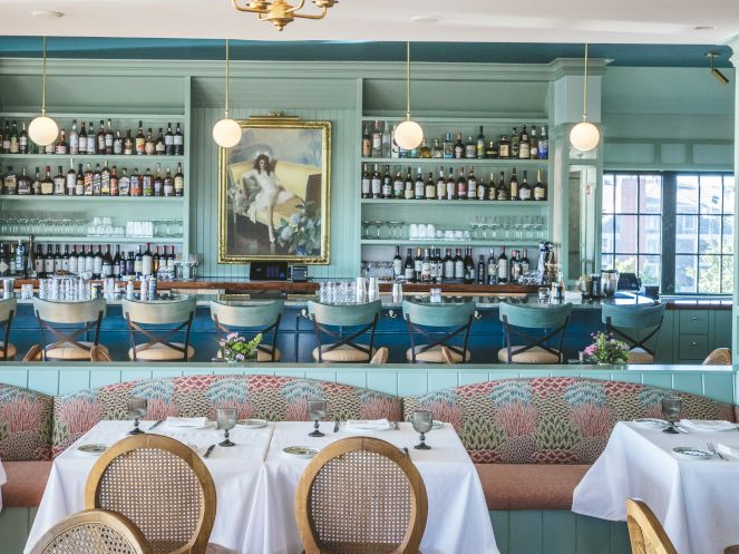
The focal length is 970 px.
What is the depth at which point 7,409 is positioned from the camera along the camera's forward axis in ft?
15.2

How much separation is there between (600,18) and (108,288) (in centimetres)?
467

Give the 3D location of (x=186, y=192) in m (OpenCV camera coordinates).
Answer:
(-1.79, -0.83, 9.31)

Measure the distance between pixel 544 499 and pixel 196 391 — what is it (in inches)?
67.4

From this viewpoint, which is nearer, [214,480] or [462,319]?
[214,480]

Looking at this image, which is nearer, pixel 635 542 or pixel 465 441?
pixel 635 542

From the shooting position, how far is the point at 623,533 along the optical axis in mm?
4506

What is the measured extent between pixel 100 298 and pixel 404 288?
325 centimetres

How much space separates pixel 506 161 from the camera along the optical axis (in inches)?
376

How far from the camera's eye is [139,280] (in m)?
7.42

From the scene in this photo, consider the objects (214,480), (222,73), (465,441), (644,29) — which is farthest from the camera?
(222,73)

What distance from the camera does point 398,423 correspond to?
4.52m

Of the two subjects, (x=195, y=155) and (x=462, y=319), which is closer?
(x=462, y=319)

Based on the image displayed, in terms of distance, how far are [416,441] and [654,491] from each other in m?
0.96

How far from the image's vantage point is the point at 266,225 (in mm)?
9537

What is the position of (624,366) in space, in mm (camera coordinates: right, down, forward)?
(1321, 459, 5183)

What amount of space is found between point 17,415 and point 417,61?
593 centimetres

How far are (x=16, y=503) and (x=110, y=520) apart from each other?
7.22ft

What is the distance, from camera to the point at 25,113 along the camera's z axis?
9272mm

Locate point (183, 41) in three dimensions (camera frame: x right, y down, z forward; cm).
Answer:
(-176, -222, 892)

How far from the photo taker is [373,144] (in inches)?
375

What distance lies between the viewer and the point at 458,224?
9.84 metres

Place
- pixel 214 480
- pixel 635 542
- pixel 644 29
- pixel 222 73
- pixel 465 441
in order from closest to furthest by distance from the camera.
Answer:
pixel 635 542
pixel 214 480
pixel 465 441
pixel 644 29
pixel 222 73
